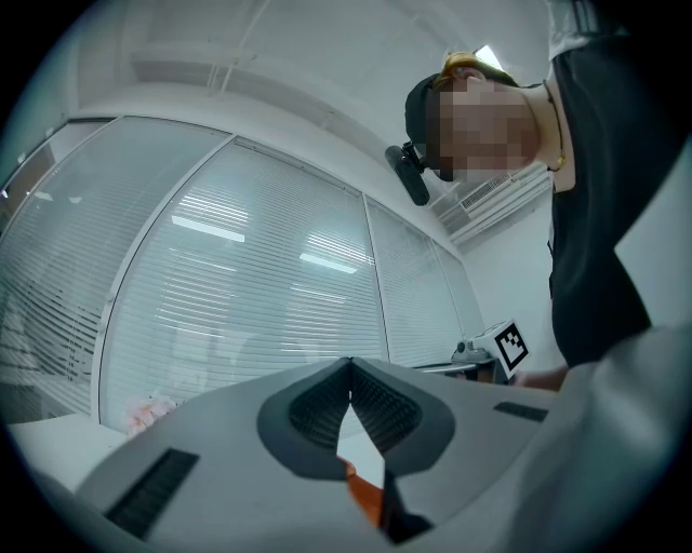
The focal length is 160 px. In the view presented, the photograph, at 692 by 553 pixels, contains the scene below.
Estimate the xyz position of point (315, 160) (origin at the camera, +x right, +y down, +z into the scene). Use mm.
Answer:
(-237, -873, 1071)

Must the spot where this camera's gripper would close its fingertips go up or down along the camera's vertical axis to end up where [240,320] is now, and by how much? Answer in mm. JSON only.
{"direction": "down", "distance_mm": 93}

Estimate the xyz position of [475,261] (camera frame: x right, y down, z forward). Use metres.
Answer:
(2.180, -0.233, 2.346)

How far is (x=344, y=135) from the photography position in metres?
1.622

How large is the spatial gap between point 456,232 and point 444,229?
0.715ft

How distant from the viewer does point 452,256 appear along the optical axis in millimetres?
2176

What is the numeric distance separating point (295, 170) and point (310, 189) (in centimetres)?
20.1

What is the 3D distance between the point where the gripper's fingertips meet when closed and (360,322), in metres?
0.661

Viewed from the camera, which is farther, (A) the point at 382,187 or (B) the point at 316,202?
(A) the point at 382,187

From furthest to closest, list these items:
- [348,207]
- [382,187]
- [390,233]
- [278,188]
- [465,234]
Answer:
[465,234] > [382,187] > [390,233] > [348,207] > [278,188]

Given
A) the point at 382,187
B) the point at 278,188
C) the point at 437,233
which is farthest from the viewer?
the point at 437,233

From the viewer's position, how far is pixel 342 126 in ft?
4.999

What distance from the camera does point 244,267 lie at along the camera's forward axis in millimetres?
549

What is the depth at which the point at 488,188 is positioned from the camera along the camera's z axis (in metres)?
1.799

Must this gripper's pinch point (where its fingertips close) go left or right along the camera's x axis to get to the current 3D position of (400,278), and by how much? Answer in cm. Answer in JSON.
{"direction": "right", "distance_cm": 36.3}

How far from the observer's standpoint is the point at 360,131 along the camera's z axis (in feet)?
5.142

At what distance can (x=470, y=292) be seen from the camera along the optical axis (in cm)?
209.2

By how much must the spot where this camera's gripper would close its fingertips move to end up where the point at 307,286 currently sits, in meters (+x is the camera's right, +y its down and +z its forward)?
(-0.171, -0.007, 0.561)

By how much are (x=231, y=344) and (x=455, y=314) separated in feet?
5.726

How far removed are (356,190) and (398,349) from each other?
118.3 centimetres

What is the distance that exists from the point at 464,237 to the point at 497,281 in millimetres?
921

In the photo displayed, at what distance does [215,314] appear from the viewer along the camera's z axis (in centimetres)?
42.9

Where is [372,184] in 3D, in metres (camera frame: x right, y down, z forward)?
(0.254, -0.902, 1.471)

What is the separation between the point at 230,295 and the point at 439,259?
1.937 meters

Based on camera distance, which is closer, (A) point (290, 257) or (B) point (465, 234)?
(A) point (290, 257)

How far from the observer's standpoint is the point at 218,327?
42.0 centimetres
